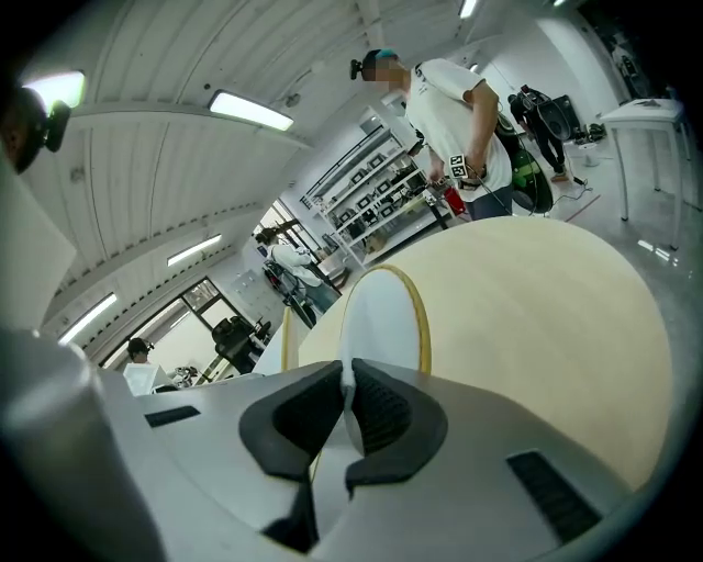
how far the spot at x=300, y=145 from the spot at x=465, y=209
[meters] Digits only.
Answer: 3.2
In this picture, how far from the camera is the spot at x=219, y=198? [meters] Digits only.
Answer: 2.4
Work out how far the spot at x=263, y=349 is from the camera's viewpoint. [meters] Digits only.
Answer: 2.0
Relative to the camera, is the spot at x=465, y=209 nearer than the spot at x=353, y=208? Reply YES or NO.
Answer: YES.
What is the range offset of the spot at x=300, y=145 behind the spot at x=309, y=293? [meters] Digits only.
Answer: 0.7
